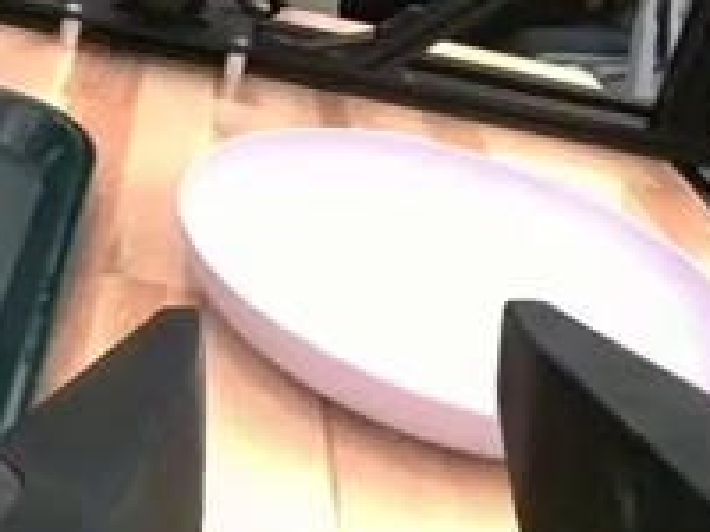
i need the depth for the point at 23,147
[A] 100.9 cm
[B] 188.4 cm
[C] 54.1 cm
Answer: [C]
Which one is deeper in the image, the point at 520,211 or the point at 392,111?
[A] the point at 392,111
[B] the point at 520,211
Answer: [A]
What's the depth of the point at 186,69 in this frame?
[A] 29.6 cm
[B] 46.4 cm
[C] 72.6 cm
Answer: [C]
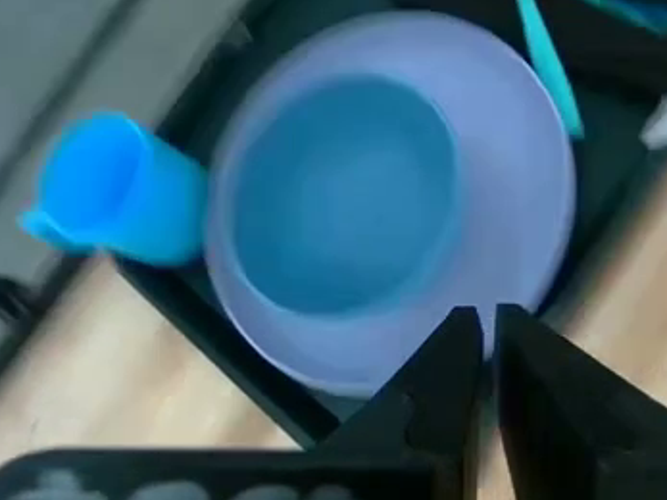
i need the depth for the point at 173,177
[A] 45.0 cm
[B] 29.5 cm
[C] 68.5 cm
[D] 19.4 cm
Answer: [A]
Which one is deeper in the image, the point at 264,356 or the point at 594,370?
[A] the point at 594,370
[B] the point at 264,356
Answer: [B]
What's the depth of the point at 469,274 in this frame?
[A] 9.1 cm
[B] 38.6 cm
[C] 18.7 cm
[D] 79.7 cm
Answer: [B]
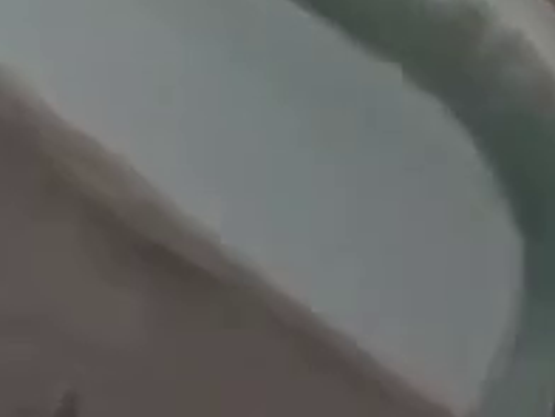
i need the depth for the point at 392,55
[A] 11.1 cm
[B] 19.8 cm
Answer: [B]
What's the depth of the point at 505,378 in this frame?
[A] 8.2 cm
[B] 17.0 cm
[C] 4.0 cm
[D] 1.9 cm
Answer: [B]
